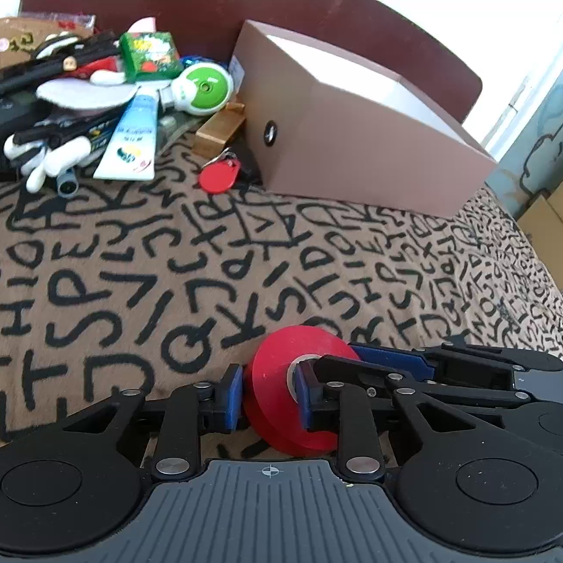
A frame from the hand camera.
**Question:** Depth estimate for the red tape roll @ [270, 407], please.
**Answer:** I'd estimate 13.9cm.

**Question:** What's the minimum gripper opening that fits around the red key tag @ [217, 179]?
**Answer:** 3.6cm, roughly.

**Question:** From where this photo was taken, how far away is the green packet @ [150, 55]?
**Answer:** 25.3cm, roughly.

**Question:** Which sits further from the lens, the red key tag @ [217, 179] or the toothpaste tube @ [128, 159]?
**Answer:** Probably the red key tag.

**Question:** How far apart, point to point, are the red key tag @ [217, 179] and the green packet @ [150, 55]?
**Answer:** roughly 17.0cm

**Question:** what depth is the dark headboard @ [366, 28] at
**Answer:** Maybe 37.4cm.

